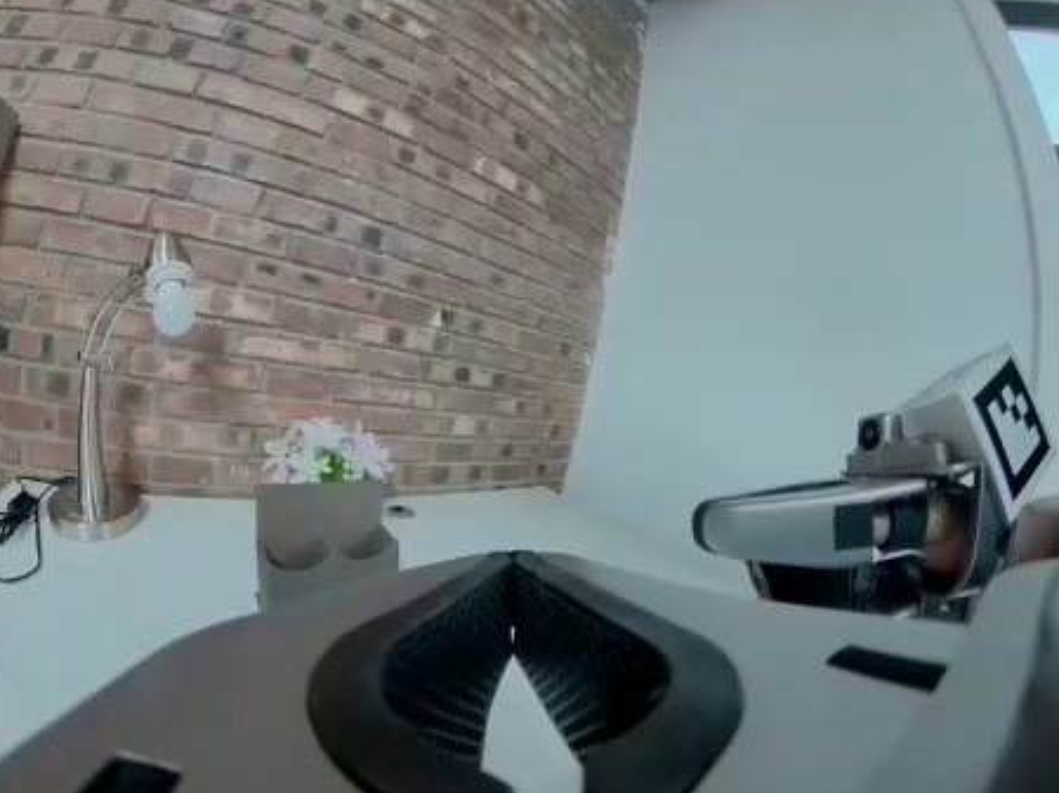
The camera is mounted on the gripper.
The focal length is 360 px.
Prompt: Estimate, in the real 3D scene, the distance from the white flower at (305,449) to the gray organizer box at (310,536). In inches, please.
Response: 5.7 inches

